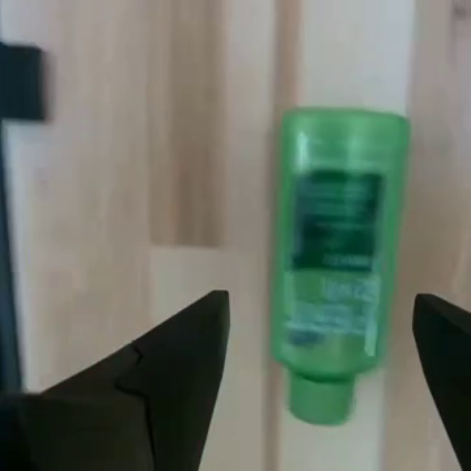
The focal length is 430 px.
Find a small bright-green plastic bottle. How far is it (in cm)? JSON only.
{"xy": [336, 281], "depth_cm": 12.4}
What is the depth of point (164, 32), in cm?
14.3
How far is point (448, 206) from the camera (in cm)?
14.2
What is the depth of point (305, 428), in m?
0.162
